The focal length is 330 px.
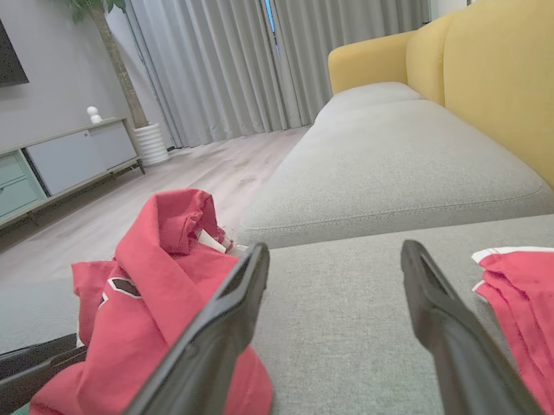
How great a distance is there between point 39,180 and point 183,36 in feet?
7.012

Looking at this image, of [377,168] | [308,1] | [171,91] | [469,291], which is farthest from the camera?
[171,91]

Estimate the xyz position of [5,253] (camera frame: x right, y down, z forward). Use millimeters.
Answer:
(-1443, 251, 1950)

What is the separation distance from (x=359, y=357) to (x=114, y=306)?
162 mm

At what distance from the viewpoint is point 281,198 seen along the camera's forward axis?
24.37 inches

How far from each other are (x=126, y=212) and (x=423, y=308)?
225.0 centimetres

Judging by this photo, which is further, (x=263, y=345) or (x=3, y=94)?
(x=3, y=94)

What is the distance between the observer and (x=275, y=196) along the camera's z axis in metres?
0.632

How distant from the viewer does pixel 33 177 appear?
7.089 feet

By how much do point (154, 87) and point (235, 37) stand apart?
105.0cm

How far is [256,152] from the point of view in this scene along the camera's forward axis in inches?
111.76

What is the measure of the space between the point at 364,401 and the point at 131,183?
2932 mm

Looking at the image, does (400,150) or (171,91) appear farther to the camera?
(171,91)

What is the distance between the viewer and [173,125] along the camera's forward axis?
12.962 feet

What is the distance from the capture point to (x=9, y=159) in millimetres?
2051

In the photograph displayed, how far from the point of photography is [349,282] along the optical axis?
0.293 metres

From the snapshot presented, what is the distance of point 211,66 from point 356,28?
4.950ft

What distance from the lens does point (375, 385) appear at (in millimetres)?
186

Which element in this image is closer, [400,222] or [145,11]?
[400,222]

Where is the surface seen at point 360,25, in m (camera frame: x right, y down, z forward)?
(0.782, -1.722, 3.107)

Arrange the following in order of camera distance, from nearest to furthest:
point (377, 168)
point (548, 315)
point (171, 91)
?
point (548, 315)
point (377, 168)
point (171, 91)

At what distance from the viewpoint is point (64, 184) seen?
7.592ft

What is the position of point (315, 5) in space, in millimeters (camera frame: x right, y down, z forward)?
(362, -1890, 3155)
